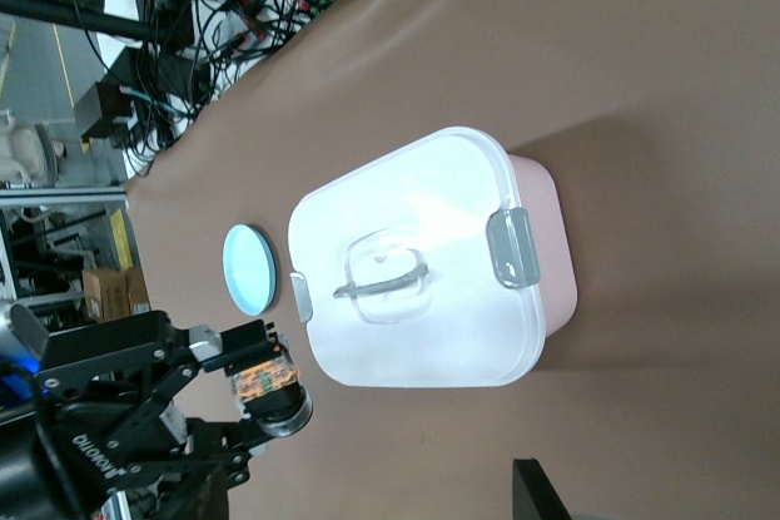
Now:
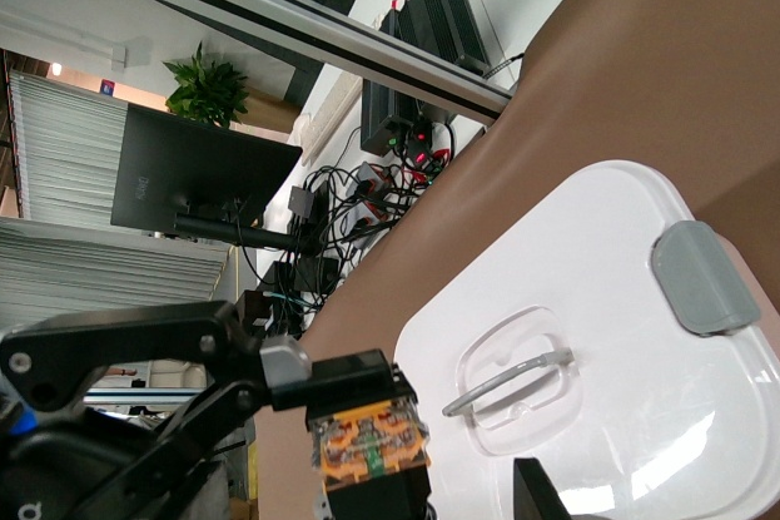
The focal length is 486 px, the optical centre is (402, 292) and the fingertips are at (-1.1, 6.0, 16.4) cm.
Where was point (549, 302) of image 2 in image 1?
[415, 228]
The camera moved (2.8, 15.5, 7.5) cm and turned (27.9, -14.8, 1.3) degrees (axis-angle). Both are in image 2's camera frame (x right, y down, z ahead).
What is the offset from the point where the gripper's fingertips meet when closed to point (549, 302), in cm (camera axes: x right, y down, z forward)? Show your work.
Match in image 1: (415, 228)
Lens distortion: small
Without the rotation = (415, 228) rotated by (-27.9, 14.8, -1.3) degrees = (553, 475)
Parallax in y = 475 − 302 = 173 px
Pixels from centre = 475 − 292 = 183 px
Depth = (focal length × move down − pixels from centre × move ahead) / parallax = (486 × 15.5 − 183 × 7.5) / 173 = (7533 − 1372.5) / 173 = 6160.5 / 173 = 35.6 cm
Right of the camera = (x − centre x) × depth / focal length = (549 − 402) × 35.6 / 486 = 10.8 cm
Down from the camera = (y − centre y) × depth / focal length = (302 − 292) × 35.6 / 486 = 0.7 cm
Offset = (right, down, depth) − fingertips = (10.8, 0.7, 35.6) − (-1.1, 6.0, 16.4) = (11.9, -5.3, 19.2) cm
Between the fingers? no
